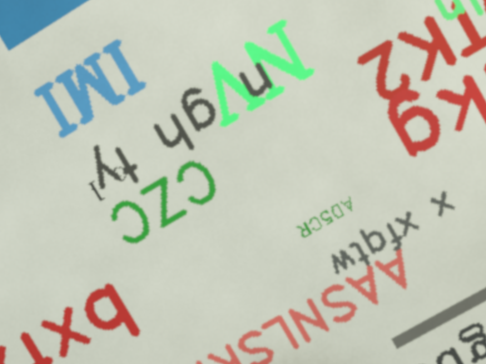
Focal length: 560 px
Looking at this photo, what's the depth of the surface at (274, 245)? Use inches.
7.2 inches.

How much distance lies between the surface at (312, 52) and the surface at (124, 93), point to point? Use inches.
2.4 inches.

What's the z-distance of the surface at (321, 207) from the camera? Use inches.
7.1 inches.

